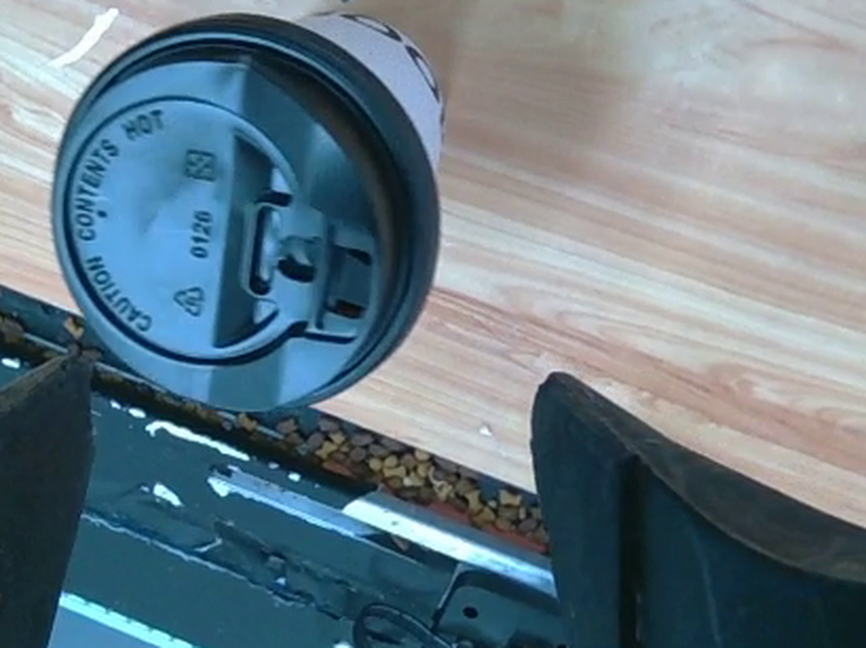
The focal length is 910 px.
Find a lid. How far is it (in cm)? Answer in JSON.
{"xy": [246, 205], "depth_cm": 18.8}
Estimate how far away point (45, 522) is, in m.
0.124
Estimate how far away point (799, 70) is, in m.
0.265
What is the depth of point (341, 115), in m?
0.179
